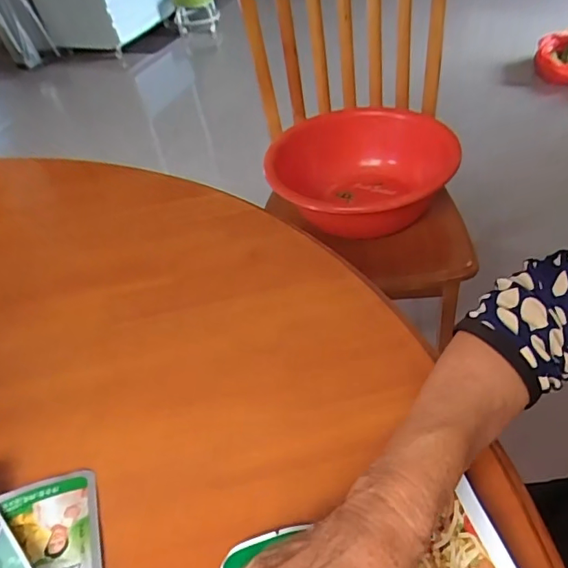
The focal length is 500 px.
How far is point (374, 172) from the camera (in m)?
0.916
